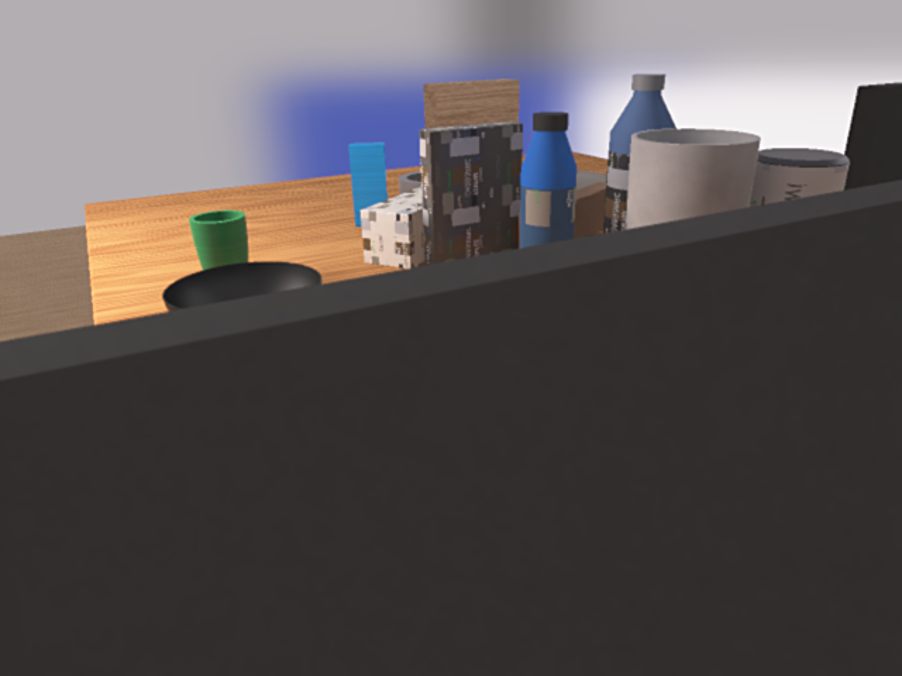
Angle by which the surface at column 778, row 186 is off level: 90°
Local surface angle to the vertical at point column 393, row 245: 0°
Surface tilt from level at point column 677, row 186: 89°
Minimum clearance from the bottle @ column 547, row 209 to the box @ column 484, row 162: 5.5cm
